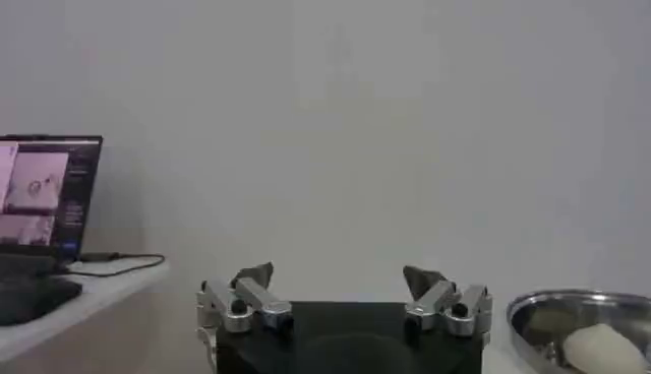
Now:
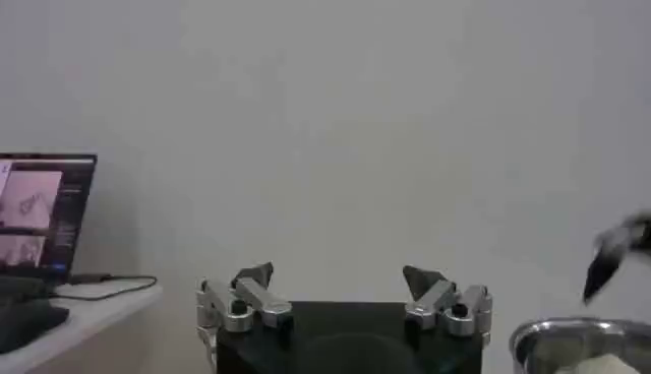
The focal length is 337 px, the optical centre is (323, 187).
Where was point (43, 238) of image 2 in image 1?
[52, 218]
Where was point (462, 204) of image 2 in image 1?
[462, 184]
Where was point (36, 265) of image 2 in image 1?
[47, 244]
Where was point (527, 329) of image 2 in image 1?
[523, 302]
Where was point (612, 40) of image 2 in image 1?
[617, 18]
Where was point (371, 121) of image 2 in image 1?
[374, 102]
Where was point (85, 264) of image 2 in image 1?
[95, 243]
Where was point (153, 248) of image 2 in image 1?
[159, 228]
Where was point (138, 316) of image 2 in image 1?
[146, 294]
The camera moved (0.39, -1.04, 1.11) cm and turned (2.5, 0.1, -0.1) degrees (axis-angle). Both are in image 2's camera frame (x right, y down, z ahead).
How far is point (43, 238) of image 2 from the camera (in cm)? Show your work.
Match in image 1: (52, 218)
Lens distortion: small
Corrected for the turn = (52, 218) rotated by (-2.5, -0.1, 0.1) degrees = (50, 232)
Parallax in x = 50 − 43 = 7 px, too small to triangulate
Depth by eye ≈ 65.4 cm
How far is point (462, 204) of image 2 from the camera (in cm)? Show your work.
Match in image 1: (462, 184)
Lens distortion: small
Corrected for the turn = (462, 184) rotated by (-2.5, -0.1, 0.1) degrees = (461, 199)
Parallax in y = 199 − 204 = -5 px, too small to triangulate
Depth by eye ≈ 64.6 cm
